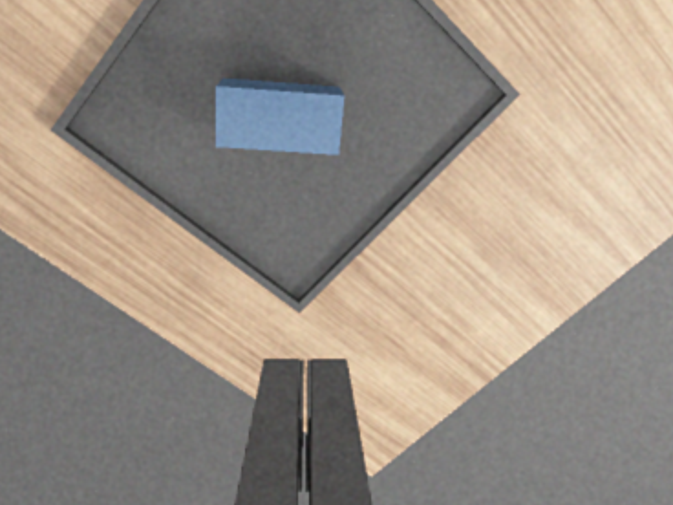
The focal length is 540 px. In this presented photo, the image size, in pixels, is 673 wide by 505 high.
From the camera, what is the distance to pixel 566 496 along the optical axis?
1626 mm

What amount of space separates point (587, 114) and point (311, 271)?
23.4 cm

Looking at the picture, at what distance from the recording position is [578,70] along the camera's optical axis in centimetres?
38.0

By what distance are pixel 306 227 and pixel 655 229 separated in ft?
0.910

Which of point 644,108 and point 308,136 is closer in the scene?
point 308,136

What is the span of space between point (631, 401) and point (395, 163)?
54.93 inches

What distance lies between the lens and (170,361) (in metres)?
1.327

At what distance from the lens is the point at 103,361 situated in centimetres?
131.4

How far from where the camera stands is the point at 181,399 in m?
1.380

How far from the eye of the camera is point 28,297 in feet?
4.019

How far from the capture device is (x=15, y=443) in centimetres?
140.5

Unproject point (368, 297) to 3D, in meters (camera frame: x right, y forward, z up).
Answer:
(0.026, 0.447, -0.036)

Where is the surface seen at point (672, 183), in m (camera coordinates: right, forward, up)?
(0.256, 0.422, 0.053)

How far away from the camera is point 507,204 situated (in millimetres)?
420

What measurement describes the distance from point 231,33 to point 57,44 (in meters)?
0.114
